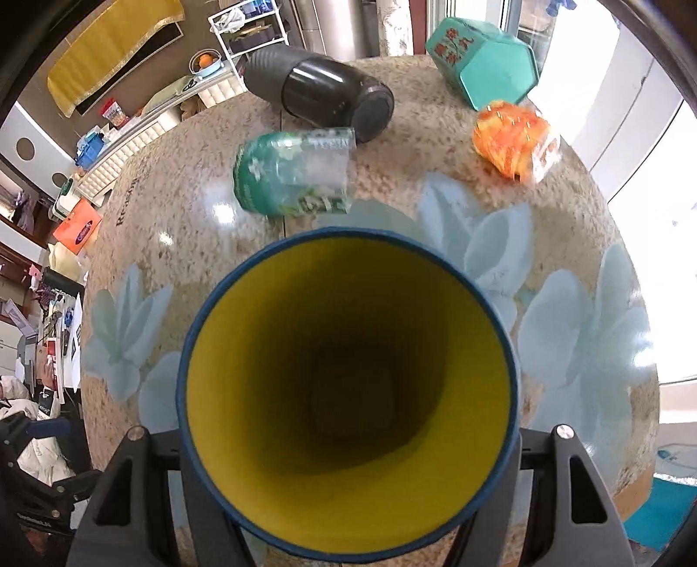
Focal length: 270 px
1. Compute the depth difference, point (181, 255) minus point (463, 505). Use cm.
18.9
2. Compute the depth difference, point (217, 227) minus point (565, 261). Use cm.
5.4
3. Compute the depth difference, point (184, 108) minus point (177, 238). Use cm.
99.3
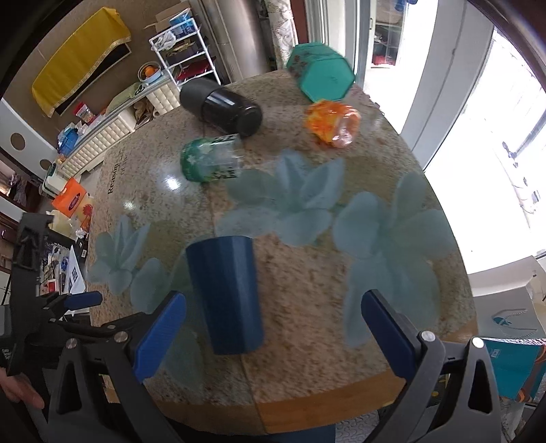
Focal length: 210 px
4. Compute the depth difference, point (298, 205) minus point (235, 290). Use cm.
7.8
5. Compute the depth difference, point (135, 121) minus point (258, 253). Use cm.
118.8
